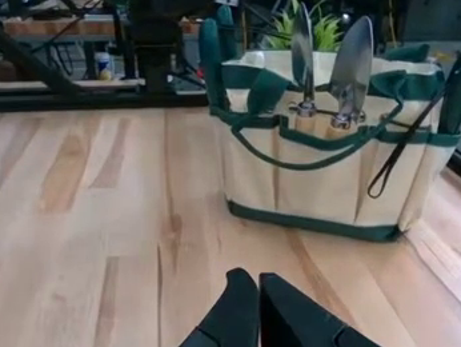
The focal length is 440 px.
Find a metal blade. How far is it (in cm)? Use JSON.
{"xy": [352, 64], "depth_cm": 31.8}
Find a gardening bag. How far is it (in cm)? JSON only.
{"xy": [347, 184], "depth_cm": 37.3}
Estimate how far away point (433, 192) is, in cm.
48.2
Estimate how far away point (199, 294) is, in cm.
33.6
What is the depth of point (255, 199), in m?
0.414
